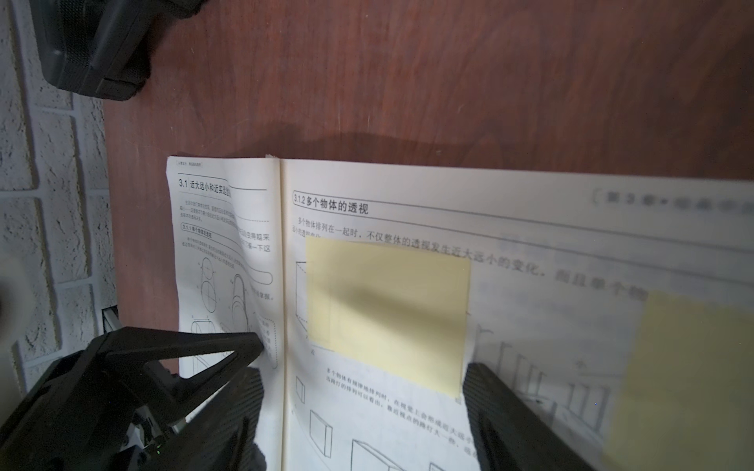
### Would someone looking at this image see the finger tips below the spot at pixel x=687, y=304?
yes

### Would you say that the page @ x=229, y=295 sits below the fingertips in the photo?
no

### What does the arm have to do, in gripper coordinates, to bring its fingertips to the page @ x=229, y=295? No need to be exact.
108 mm to the left, 47 mm down, 102 mm forward

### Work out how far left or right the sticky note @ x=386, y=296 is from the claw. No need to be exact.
8 mm to the right

